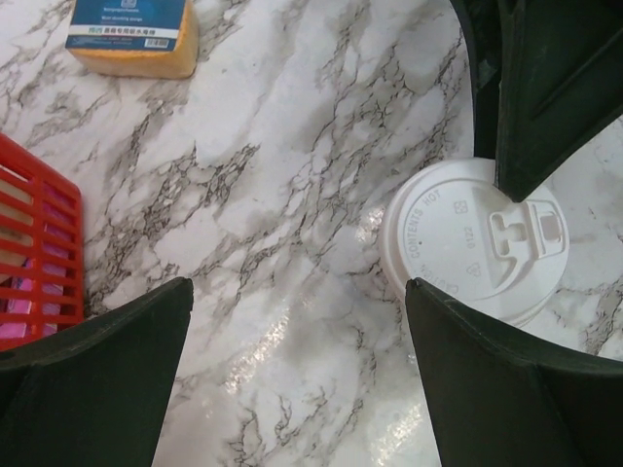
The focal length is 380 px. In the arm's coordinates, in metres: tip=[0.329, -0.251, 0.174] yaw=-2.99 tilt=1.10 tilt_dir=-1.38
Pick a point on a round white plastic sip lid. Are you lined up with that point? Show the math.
Round white plastic sip lid: pixel (494, 252)
Going straight down, the gripper lands at: (320, 305)
Error right in the image ≈ 0.090 m
Error up in the image ≈ 0.019 m
Image right, in the arm's axes = (cos(yaw), sin(yaw)) = (cos(-2.99), sin(-2.99)) = (-0.989, -0.151)
Image up, in the arm's axes = (-sin(yaw), cos(yaw)) = (0.151, -0.989)
Move = error right × image right + error up × image up = 0.090 × (-0.989, -0.151) + 0.019 × (0.151, -0.989) = (-0.086, -0.032) m
New position = tip + move = (0.329, -0.251) + (-0.086, -0.032) = (0.243, -0.283) m
Length of the move = √((-0.086)² + (-0.032)²) = 0.092 m
Lined up (within 0.02 m)? 0.092 ≥ 0.02, so no
